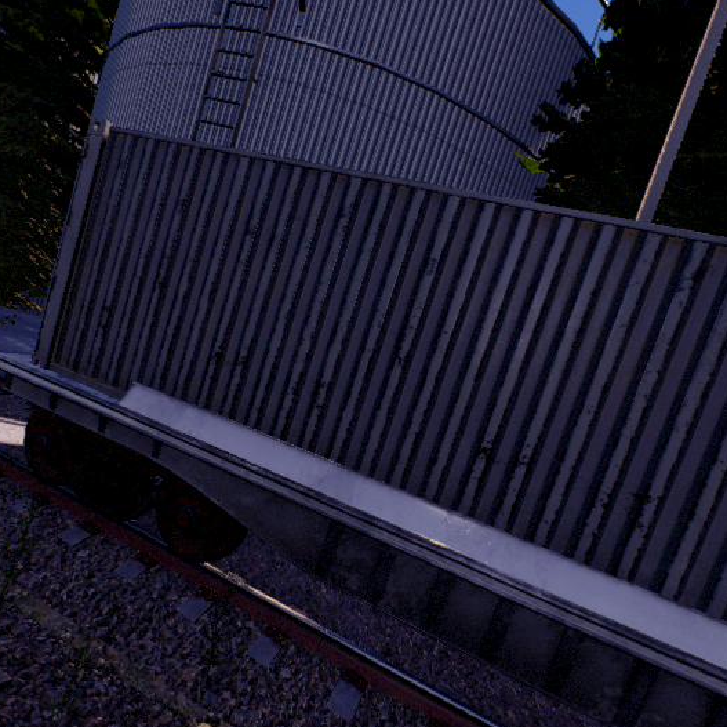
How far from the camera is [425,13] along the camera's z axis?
34.2ft

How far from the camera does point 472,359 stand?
11.4 feet

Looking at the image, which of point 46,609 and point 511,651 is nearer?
point 511,651

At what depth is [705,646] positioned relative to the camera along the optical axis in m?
2.81

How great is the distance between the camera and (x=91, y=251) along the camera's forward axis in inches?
181

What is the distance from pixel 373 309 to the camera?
372 centimetres

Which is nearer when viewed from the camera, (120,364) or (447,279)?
(447,279)

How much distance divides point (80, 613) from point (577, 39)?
50.4ft

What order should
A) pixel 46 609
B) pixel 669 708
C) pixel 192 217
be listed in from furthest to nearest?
pixel 192 217, pixel 46 609, pixel 669 708

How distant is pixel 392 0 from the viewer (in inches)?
404

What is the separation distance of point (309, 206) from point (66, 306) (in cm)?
288

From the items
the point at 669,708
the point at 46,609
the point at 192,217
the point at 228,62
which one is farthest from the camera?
the point at 228,62

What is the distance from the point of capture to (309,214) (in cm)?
392

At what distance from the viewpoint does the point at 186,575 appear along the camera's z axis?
4127 mm

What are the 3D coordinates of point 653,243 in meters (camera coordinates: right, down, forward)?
(1.97, -0.81, 3.22)

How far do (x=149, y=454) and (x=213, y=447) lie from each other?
0.81 meters

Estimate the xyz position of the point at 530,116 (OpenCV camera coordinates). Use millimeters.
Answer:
(4092, -6068, 11695)

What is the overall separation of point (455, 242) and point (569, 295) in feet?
3.06

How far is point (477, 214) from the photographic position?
3.55 metres

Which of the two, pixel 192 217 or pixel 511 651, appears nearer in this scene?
pixel 511 651

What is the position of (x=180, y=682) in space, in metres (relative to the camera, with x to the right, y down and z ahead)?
(-1.39, 2.41, 3.09)

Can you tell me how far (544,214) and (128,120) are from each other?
12.0m

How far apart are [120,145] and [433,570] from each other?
16.6 feet
